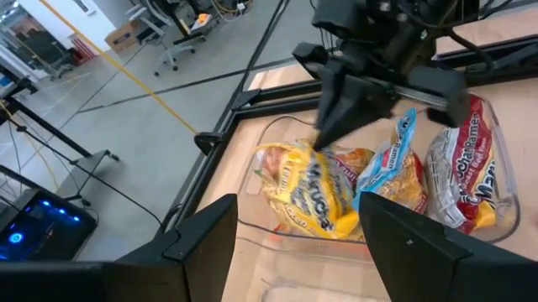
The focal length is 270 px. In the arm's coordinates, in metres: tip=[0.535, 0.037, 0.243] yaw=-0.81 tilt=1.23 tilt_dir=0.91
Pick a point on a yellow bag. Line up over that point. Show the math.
Yellow bag: at (313, 192)
Going straight down, the gripper lands: below the picture
Gap right in the picture ≈ -0.021 m
Gap up in the picture ≈ 0.114 m
Picture right, in the arm's axes = (cos(yaw), sin(yaw)) = (cos(-0.81), sin(-0.81)) = (0.689, -0.724)
Picture up, in the arm's axes = (-sin(yaw), cos(yaw)) = (0.724, 0.689)
Move = gap right × picture right + gap up × picture up = -0.021 × (0.689, -0.724) + 0.114 × (0.724, 0.689) = (0.068, 0.094) m
New position = tip + move = (0.535, 0.037) + (0.068, 0.094) = (0.603, 0.131) m
Length of the move = √(0.068² + 0.094²) = 0.116 m
Lined up before the move (within 0.02 m)? 0.116 ≥ 0.02, so no
